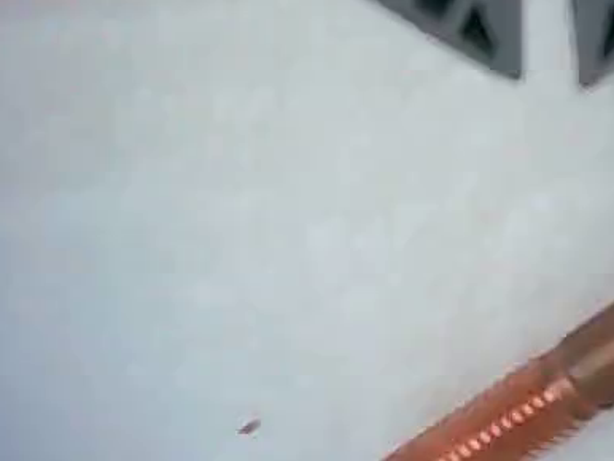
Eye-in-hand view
i need the depth for the point at column 196, row 417
Measure in metres.
=> 0.161
What's the 3D distance the point at column 143, row 77 to the point at column 116, row 457 in metres?
=> 0.090
Is the point at column 18, row 342 more than 0.2 m from where the picture was taken? (Y/N)
=> N
